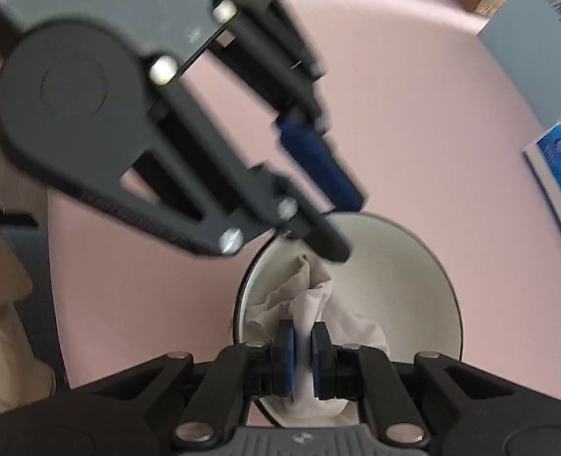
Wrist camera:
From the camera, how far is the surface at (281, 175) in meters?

0.123

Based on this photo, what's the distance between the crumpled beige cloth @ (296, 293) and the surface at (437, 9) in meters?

0.491

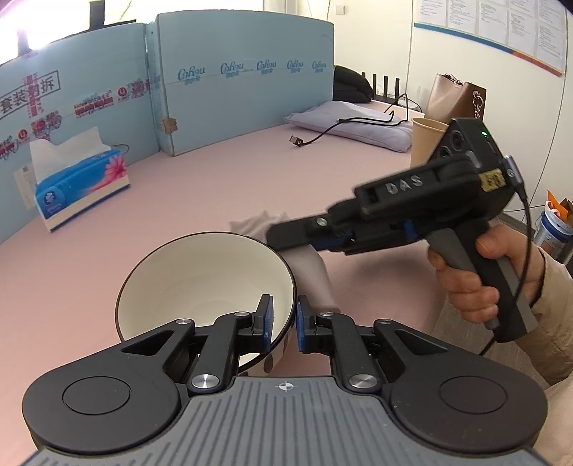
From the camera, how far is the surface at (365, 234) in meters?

0.197

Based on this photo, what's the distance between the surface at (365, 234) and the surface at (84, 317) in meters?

0.246

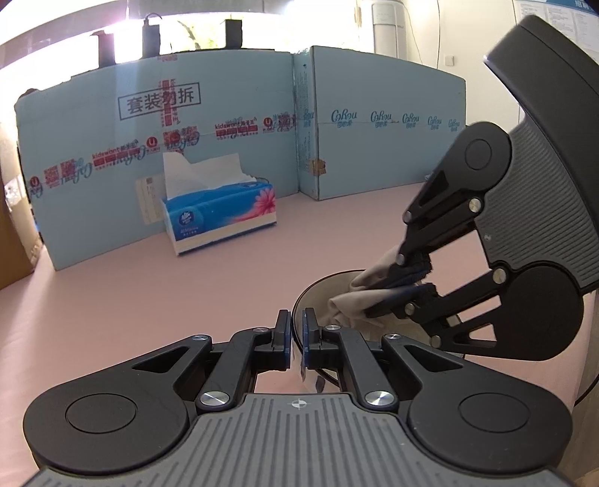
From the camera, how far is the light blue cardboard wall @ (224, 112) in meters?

0.396

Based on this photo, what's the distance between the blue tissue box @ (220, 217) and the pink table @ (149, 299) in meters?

0.141

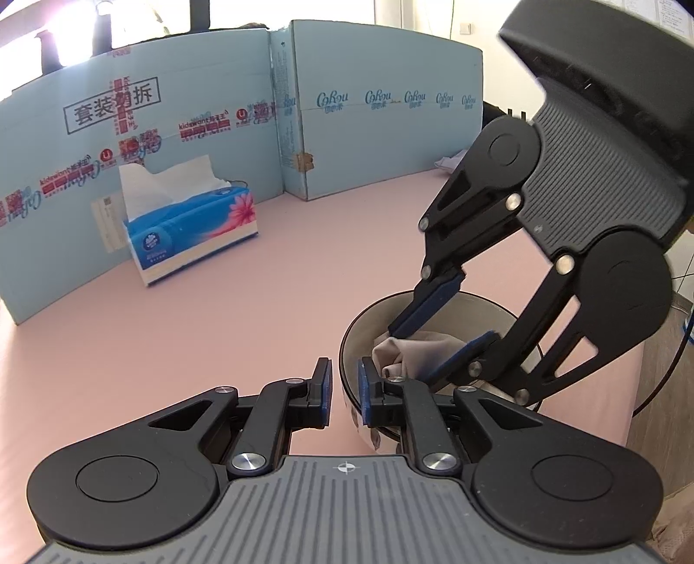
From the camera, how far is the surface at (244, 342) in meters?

0.237

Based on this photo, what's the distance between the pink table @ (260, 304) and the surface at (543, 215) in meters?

0.227

